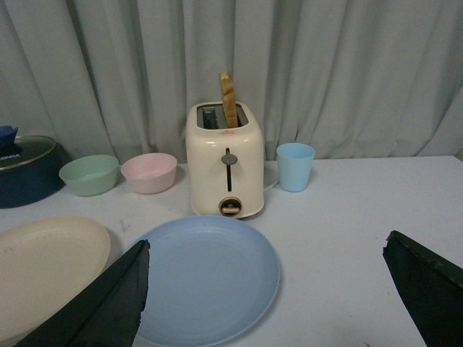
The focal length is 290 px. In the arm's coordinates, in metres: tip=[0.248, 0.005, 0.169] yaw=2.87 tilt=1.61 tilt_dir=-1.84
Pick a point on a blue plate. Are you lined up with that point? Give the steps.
Blue plate: pixel (207, 277)
Going straight down, the gripper lands: below the picture
Gap right in the picture ≈ -0.049 m
Gap up in the picture ≈ 0.215 m
Picture right, in the arm's axes = (cos(yaw), sin(yaw)) = (cos(2.87), sin(2.87)) = (-0.963, 0.268)
Picture up, in the arm's axes = (-sin(yaw), cos(yaw)) = (-0.268, -0.963)
Move = gap right × picture right + gap up × picture up = -0.049 × (-0.963, 0.268) + 0.215 × (-0.268, -0.963) = (-0.010, -0.220) m
New position = tip + move = (0.248, 0.005) + (-0.010, -0.220) = (0.238, -0.215) m
Length of the move = √((-0.010)² + (-0.220)²) = 0.220 m
Lined up (within 0.02 m)? 0.220 ≥ 0.02, so no
